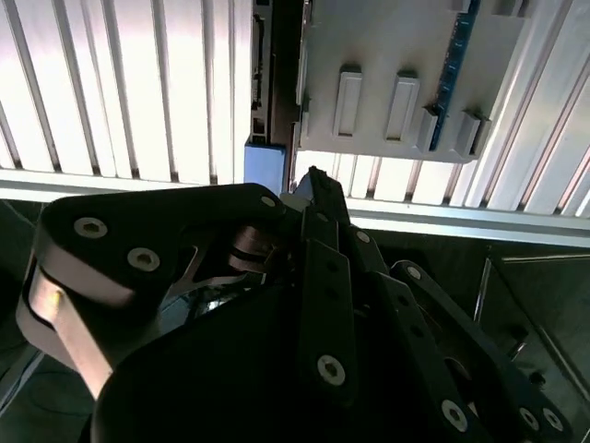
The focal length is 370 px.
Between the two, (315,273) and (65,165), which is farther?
(65,165)

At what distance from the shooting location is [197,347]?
0.065 metres

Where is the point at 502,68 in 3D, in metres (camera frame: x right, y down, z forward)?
(0.172, -0.124, 0.297)

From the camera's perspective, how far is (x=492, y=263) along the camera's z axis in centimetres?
122.8

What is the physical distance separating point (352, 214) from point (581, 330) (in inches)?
60.20

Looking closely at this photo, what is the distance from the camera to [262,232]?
0.107m

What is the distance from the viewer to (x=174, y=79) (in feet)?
1.042

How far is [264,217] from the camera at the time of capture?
0.346 ft

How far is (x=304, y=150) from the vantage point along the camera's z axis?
34.6cm

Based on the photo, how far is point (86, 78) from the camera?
0.319 meters

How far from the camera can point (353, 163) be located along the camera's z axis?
0.355 m

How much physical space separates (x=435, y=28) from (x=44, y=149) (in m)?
0.373

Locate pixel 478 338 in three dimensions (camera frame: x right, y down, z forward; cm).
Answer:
(5.1, 3.3, 10.0)

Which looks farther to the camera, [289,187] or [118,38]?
[118,38]

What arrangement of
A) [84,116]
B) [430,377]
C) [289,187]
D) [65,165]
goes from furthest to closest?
[65,165] → [84,116] → [289,187] → [430,377]

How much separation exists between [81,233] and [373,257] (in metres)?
0.081

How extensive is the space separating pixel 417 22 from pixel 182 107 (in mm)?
210

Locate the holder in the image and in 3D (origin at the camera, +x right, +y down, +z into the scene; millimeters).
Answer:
(387, 55), at (76, -133, 294)
